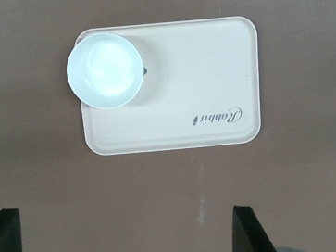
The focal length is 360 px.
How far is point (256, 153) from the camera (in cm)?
63.7
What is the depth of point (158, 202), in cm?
64.8
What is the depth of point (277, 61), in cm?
61.3
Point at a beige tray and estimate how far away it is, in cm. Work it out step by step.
Pixel: (204, 83)
Edges: (165, 23), (175, 148)
Size in the image = √((175 - 165)² + (148 - 23)²) = 125 px
Physical size ≈ 21.7 cm
Distance = focal length · physical size / size in the image = 360 · 21.7 / 125 = 62.5 cm
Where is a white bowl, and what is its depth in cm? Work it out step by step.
Pixel: (103, 69)
Edges: (67, 71), (143, 71)
Size in the image = 143 - 67 = 76 px
Physical size ≈ 12.1 cm
Distance = focal length · physical size / size in the image = 360 · 12.1 / 76 = 57.3 cm
